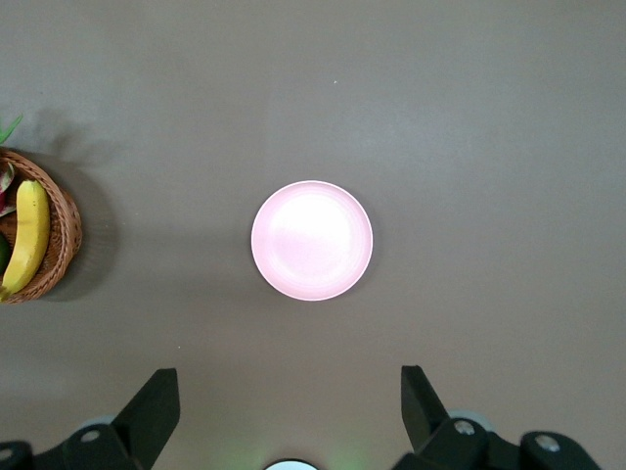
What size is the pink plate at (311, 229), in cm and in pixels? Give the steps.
Physical size ≈ 19.6 cm
Edge pixels: (251, 240), (372, 240)
Size in pixels = 372 - 251 = 121 px
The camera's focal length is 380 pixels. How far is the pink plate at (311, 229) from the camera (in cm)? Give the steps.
Depth = focal length · physical size / size in pixels = 380 · 19.6 / 121 = 61.6 cm
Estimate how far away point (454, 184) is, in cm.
61.5
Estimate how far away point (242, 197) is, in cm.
63.1
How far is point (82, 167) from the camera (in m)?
0.634
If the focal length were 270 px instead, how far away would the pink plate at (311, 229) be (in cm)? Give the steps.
Depth = focal length · physical size / size in pixels = 270 · 19.6 / 121 = 43.7 cm
